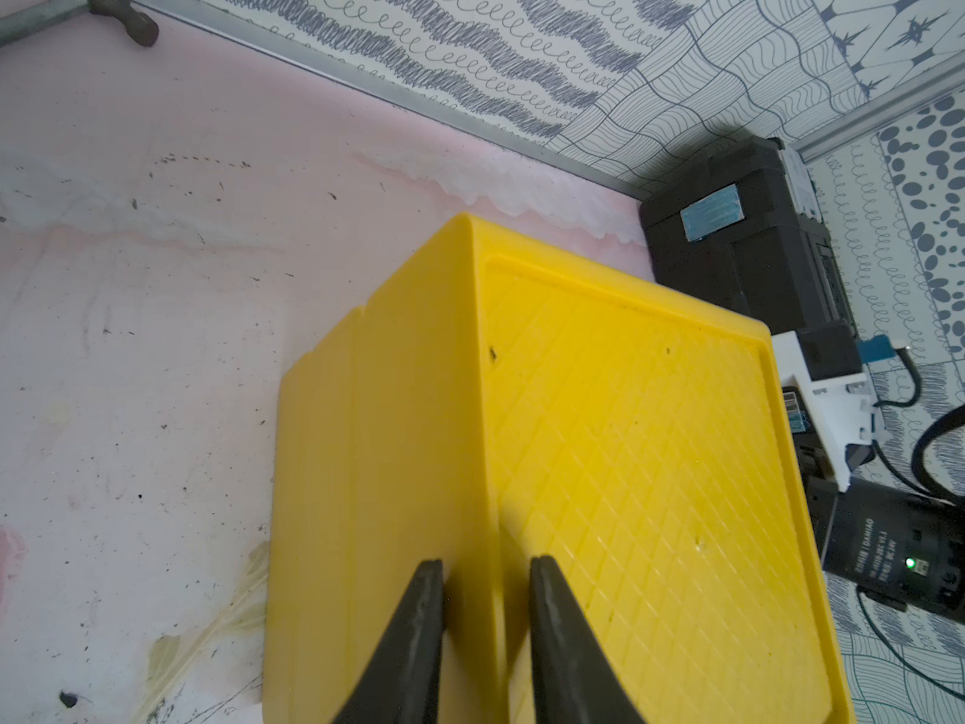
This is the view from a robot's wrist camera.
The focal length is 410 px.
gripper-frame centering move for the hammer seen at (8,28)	Left: 26.9 cm / up: 14.0 cm.
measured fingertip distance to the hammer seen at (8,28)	37.3 cm.
